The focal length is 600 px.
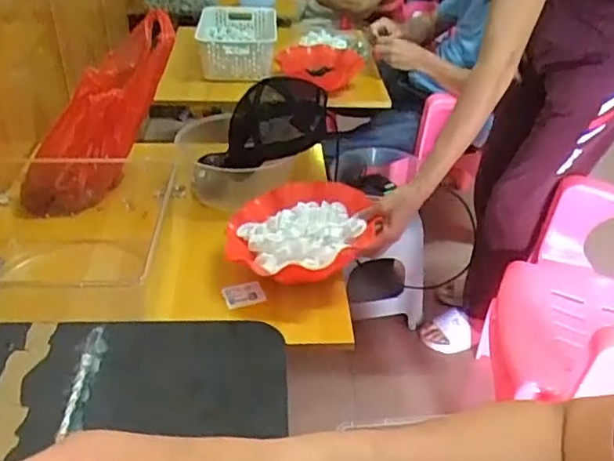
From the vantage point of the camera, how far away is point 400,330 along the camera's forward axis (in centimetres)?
153.0

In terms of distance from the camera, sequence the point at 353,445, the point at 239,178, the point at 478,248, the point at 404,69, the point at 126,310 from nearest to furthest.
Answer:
the point at 353,445, the point at 126,310, the point at 239,178, the point at 478,248, the point at 404,69

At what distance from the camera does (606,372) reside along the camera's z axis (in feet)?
2.75

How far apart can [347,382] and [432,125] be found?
725 mm

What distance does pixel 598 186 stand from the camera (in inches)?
47.03

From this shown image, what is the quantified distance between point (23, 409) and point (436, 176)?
62.0 centimetres

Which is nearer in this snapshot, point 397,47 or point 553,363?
point 553,363

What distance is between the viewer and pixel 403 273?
4.982ft

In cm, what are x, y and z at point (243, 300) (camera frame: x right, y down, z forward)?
(-9.5, 10.6, 90.2)

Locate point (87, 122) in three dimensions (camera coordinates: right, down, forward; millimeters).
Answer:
(-409, -200, 1114)

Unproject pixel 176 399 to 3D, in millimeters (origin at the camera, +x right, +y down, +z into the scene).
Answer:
(-99, 128, 452)

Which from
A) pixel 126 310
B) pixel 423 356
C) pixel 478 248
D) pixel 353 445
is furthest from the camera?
pixel 423 356

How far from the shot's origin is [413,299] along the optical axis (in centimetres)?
150.4

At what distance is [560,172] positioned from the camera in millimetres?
1198

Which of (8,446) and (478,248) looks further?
(478,248)

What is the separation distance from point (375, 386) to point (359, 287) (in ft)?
0.82

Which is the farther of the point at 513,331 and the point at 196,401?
the point at 513,331

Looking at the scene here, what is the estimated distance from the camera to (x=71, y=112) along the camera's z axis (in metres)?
1.09

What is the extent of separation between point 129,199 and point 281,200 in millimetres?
351

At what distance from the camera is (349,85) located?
1782 millimetres

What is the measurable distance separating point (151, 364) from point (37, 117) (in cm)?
106.6

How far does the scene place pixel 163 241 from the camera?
1169 mm

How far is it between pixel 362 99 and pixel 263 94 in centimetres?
58.2
